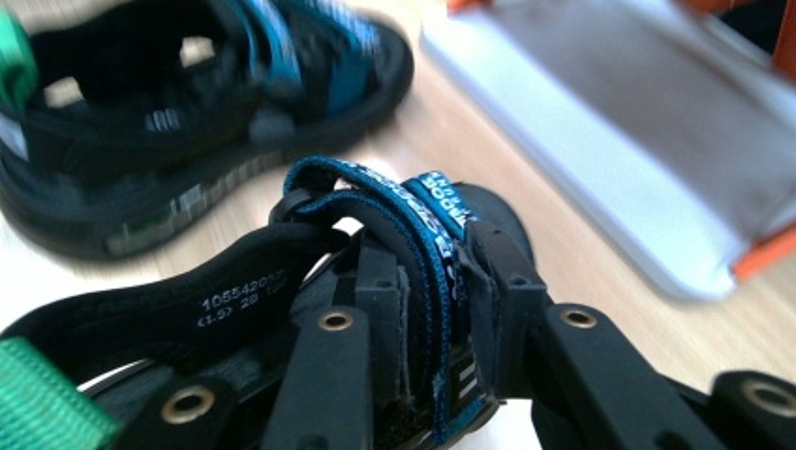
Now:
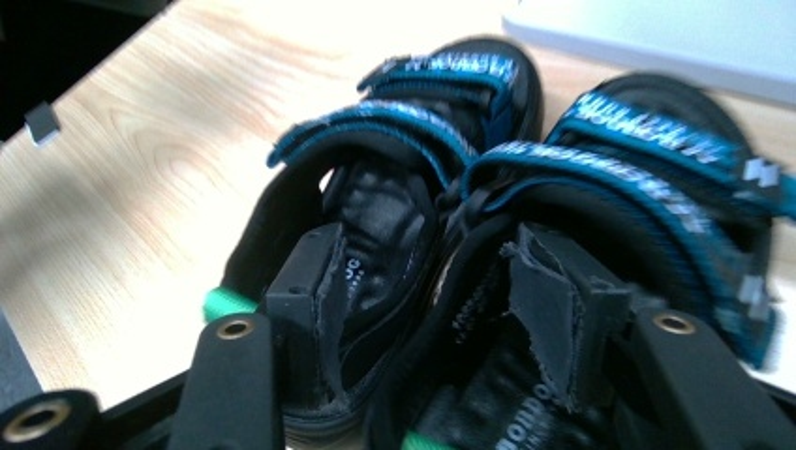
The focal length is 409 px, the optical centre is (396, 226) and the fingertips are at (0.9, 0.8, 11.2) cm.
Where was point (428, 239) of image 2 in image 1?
[231, 109]
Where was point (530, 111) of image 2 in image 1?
[388, 95]
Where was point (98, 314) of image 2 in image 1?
out of view
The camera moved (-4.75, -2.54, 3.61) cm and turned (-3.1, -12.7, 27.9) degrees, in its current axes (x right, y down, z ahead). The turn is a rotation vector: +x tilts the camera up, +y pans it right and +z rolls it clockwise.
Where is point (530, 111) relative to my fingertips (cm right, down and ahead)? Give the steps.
Same point in image 1: (388, 95)
Lens distortion: small
Corrected for the turn = (388, 95) rotated by (3.1, 12.7, -27.9) degrees = (409, 68)
Disparity in x = 409 − 530 = -121 px
Pixels from centre = 409 − 396 = 13 px
Depth = (focal length × move right − pixels from centre × move ahead) / disparity = (409 × (-4.75) − 13 × 3.61) / (-121) = (-1942.75 − 46.93) / (-121) = -1989.68 / (-121) = 16.4 cm
Right of the camera = (x − centre x) × depth / focal length = (530 − 396) × 16.4 / 409 = 5.4 cm
Down from the camera = (y − centre y) × depth / focal length = (111 − 226) × 16.4 / 409 = -4.6 cm
From the fingertips = (right, down, depth) − fingertips = (5.4, -4.6, 16.4) − (0.9, 0.8, 11.2) = (4.5, -5.4, 5.2) cm
Between the fingers? no
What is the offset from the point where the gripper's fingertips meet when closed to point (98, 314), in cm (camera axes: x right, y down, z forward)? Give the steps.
Same point in image 1: out of view, so can't triangulate
Depth by eye ≈ 21.9 cm
Right of the camera ≈ -16.1 cm
Down from the camera ≈ 4.8 cm
From the fingertips = (right, down, depth) − fingertips = (-16.1, 4.8, 21.9) − (0.9, 0.8, 11.2) = (-17.0, 4.0, 10.7) cm
Between the fingers? no
